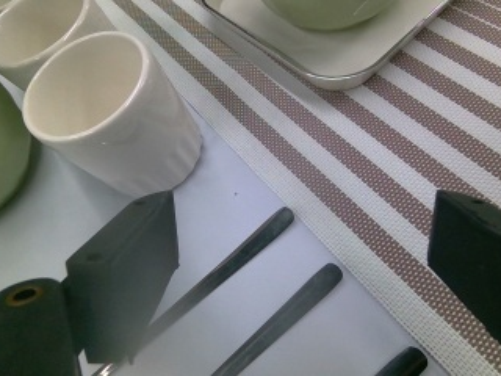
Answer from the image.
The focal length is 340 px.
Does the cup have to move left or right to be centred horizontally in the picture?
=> Right.
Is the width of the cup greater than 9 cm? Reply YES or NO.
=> NO.
